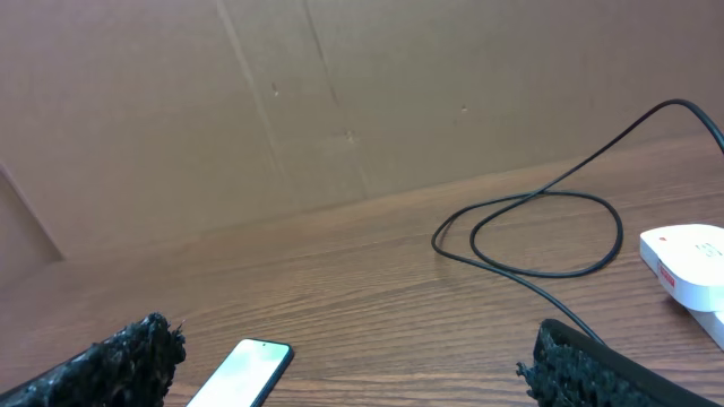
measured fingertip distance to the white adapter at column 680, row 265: 28.2 cm
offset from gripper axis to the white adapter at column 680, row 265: right: 22.8 cm, down: 7.7 cm
